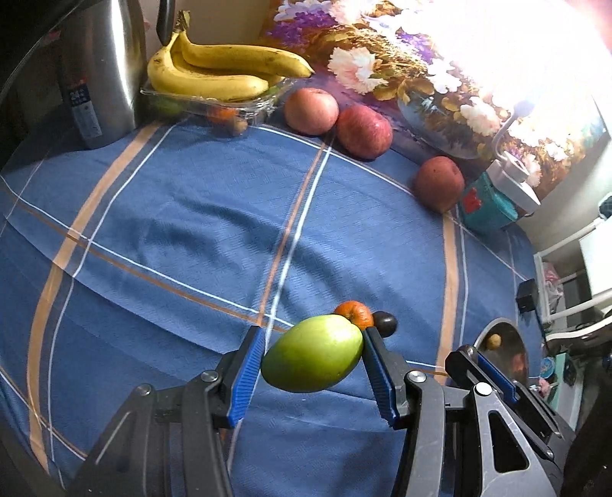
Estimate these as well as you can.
Prompt: Are the camera and pixel (422, 144) separated by more than 28 inches?
[A] No
[B] Yes
Response: A

Prompt: Looking at this photo, what's the depth of the green fruit @ (313, 353)?
[A] 17.0 inches
[B] 3.9 inches
[C] 1.9 inches
[D] 8.1 inches
Response: B

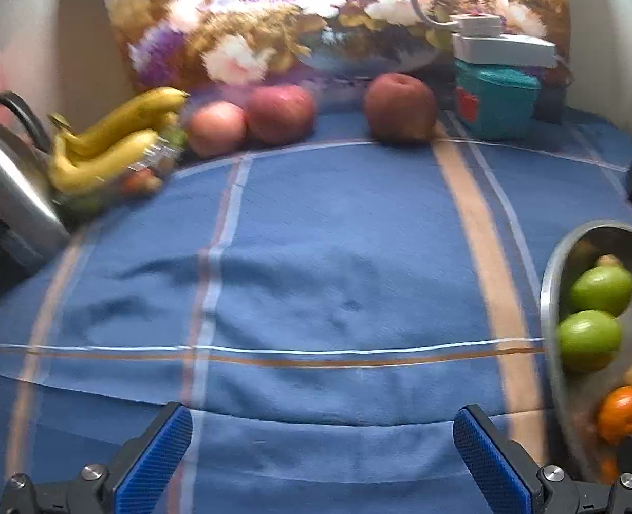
Prompt: Are the camera and pixel (243, 274) separated by more than 4.7 inches?
[A] No
[B] Yes
Response: B

Prompt: Looking at this photo, what's the depth of pixel (180, 387)?
[A] 7.4 inches
[B] 16.2 inches
Response: A

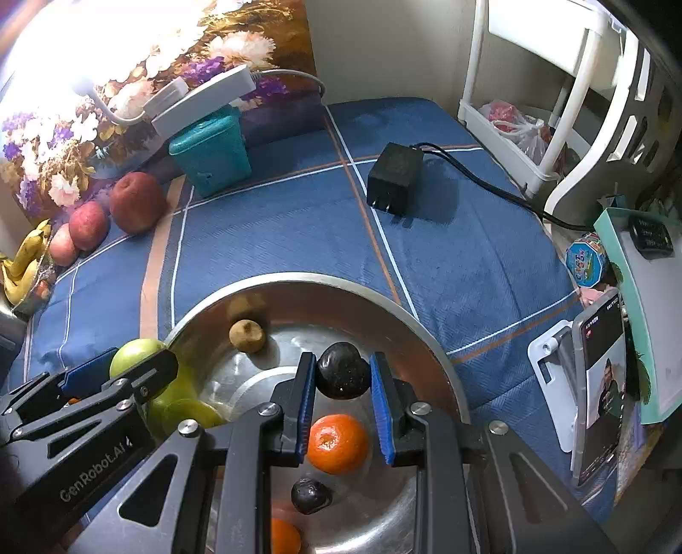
Prompt: Are the camera and the steel bowl @ (431, 341) separated by more than 10 inches?
[A] No
[B] Yes
Response: A

Prompt: Looking at this photo, what's the depth of the dark plum @ (310, 495)?
[A] 5.2 inches
[B] 9.5 inches
Response: A

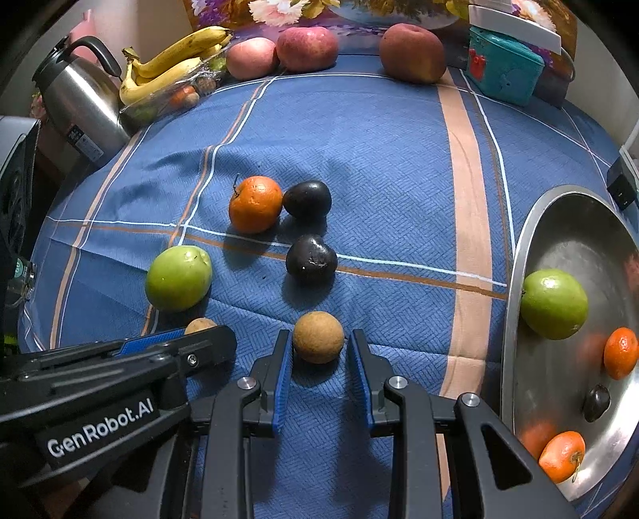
Prompt: Are the camera and pixel (242, 423) separated by more than 4.1 inches?
[A] Yes
[B] No
Response: B

Prompt: Looking at this photo, what's the depth of the steel bowl @ (519, 279)?
[A] 3.5 inches
[B] 6.7 inches
Response: A

